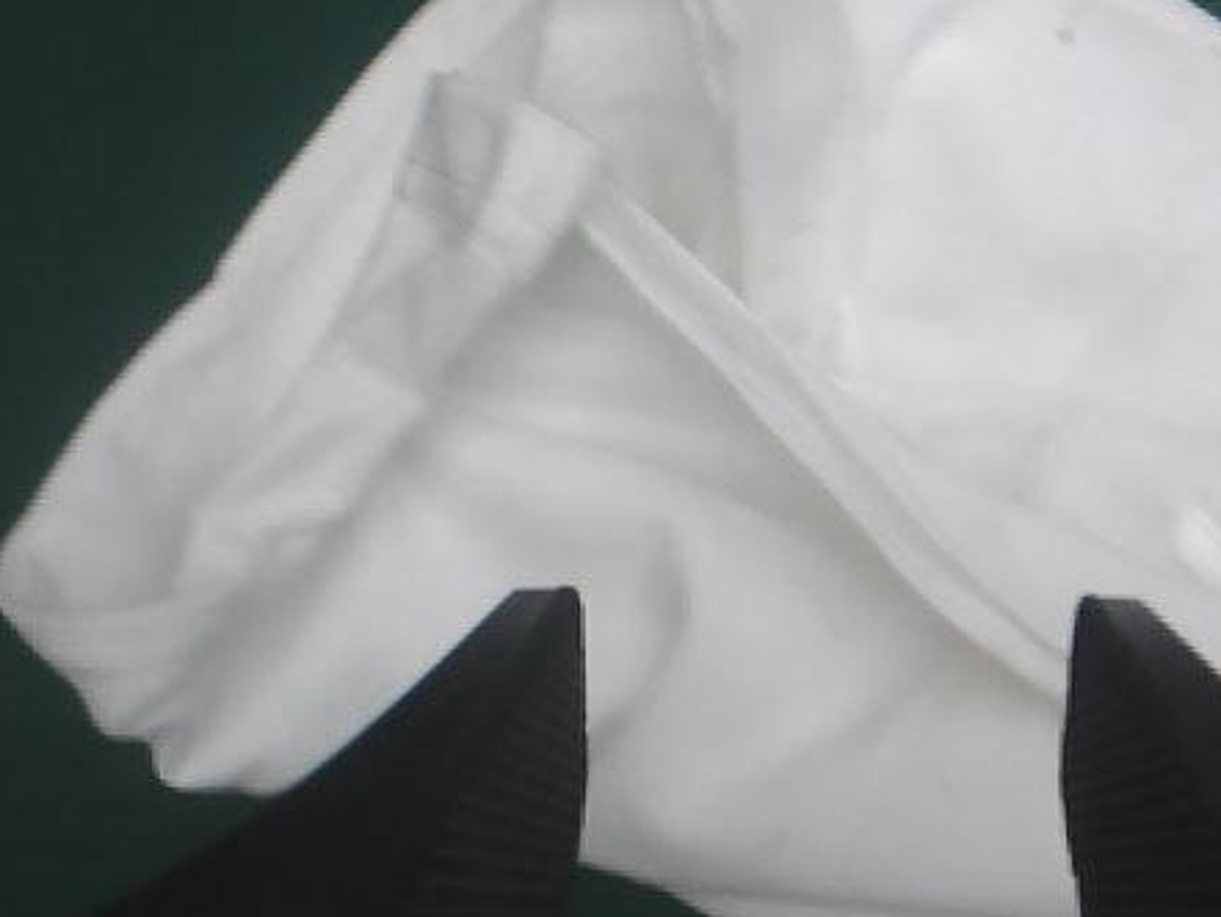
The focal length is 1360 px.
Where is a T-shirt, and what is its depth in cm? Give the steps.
Position in the image: (1034, 368)
Edges: (666, 887), (1211, 19)
Span in pixels = sqrt((1211 - 666)^2 + (887 - 19)^2) = 1025 px
True span ≈ 19.5 cm
Distance from the camera = focal length * true span / span in pixels = 1360 * 19.5 / 1025 = 25.9 cm
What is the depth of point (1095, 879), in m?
0.111
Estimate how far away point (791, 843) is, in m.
0.253
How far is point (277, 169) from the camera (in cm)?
31.9
